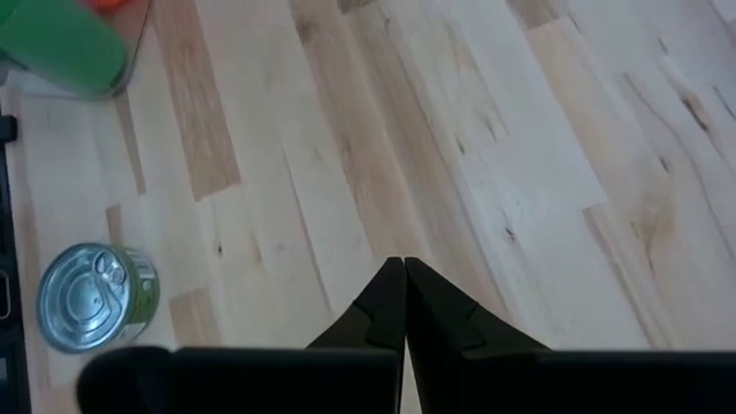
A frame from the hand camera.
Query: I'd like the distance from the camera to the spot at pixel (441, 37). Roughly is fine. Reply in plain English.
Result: Looks like 12 in.
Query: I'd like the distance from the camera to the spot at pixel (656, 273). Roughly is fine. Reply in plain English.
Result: Looks like 10 in.
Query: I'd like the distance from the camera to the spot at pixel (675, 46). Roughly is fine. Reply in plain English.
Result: Looks like 11 in.
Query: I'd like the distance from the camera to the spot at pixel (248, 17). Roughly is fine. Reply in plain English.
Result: Looks like 14 in.
